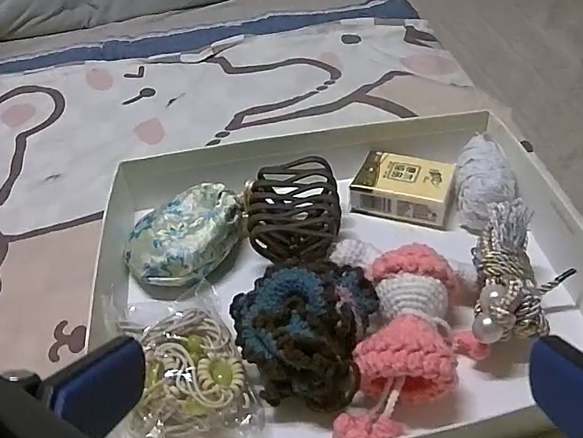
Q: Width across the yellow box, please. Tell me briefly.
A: Something like 0.074 metres.
